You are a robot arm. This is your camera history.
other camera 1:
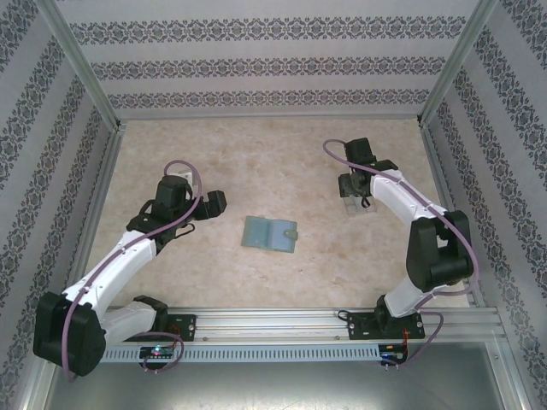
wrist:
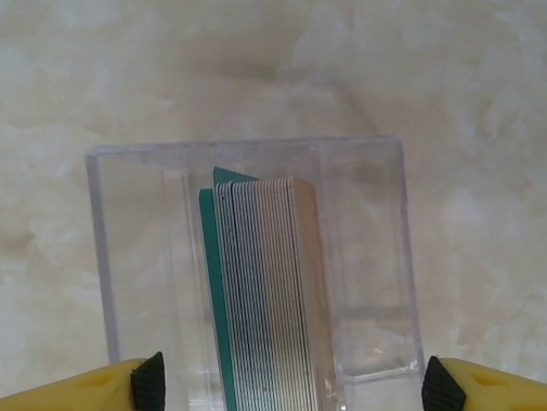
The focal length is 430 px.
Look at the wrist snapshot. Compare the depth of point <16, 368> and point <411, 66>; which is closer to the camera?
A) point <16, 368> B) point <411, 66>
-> A
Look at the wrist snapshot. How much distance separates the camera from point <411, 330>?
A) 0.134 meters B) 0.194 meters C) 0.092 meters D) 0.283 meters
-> B
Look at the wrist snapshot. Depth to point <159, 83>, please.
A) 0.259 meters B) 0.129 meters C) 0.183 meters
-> C
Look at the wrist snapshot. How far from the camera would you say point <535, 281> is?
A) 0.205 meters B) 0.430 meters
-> A
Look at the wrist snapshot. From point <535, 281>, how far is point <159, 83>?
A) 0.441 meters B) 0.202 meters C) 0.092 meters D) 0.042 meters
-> B
